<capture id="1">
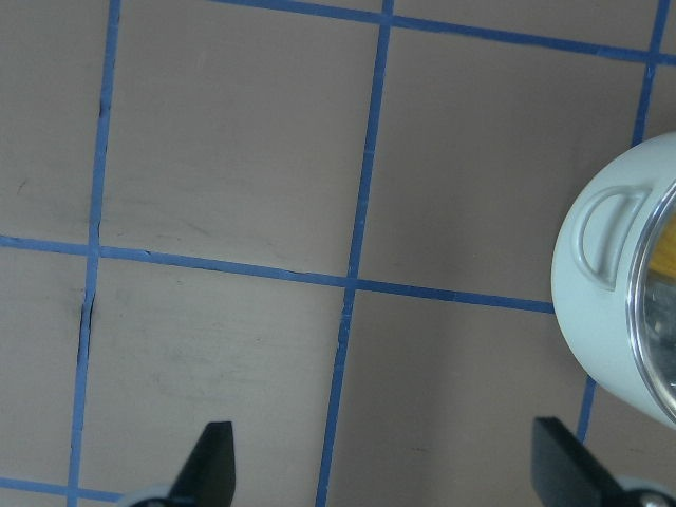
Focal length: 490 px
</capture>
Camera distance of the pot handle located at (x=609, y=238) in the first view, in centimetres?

around 35.2 cm

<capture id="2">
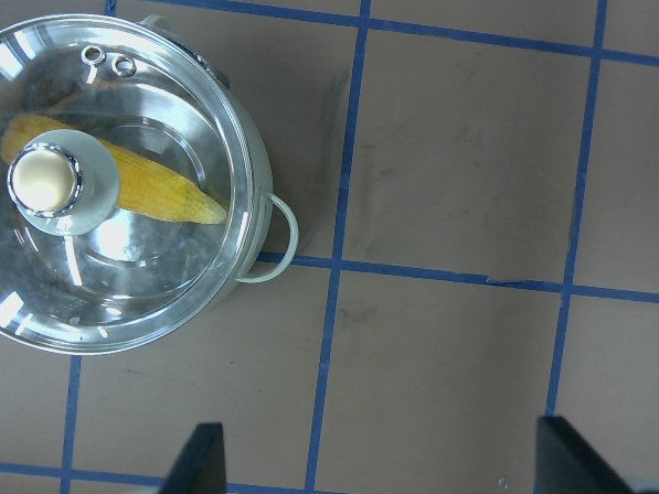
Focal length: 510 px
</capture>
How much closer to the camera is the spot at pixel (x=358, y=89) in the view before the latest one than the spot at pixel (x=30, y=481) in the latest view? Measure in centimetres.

8.1 cm

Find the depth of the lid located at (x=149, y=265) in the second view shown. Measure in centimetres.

around 43.3 cm

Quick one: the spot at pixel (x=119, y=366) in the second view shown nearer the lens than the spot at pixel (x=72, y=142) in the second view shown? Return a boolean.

false

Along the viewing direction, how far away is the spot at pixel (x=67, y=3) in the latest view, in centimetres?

around 48.7 cm

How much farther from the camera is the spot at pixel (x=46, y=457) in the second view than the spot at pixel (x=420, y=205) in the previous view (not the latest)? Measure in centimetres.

6.9 cm

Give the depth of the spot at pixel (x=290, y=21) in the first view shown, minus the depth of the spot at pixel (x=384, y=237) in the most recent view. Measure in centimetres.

-7.6 cm

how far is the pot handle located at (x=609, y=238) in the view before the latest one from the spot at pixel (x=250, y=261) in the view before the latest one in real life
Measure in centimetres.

around 29.7 cm

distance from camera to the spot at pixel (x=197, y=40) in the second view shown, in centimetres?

around 49.3 cm

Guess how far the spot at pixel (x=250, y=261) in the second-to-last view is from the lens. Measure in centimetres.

around 45.5 cm

